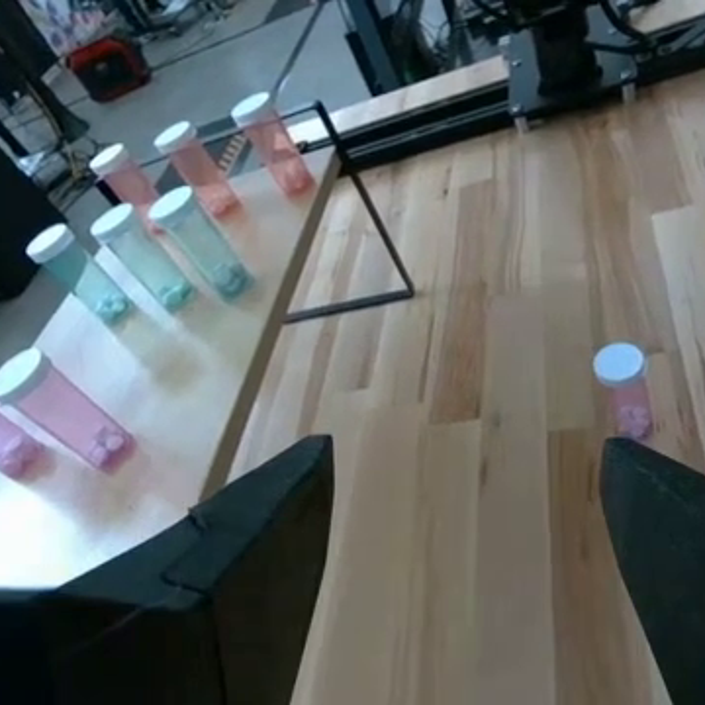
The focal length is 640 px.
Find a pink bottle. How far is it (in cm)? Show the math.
Pixel: (28, 384)
Endpoints: (4, 363), (115, 465)
Size in pixels = √((115 − 4)² + (465 − 363)²) = 151 px
Actual size ≈ 6.8 cm
Distance = focal length × actual size ÷ size in pixels = 640 × 6.8 ÷ 151 = 28.8 cm
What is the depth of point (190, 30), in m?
4.997
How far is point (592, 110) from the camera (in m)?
0.641
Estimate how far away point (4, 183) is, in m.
3.078
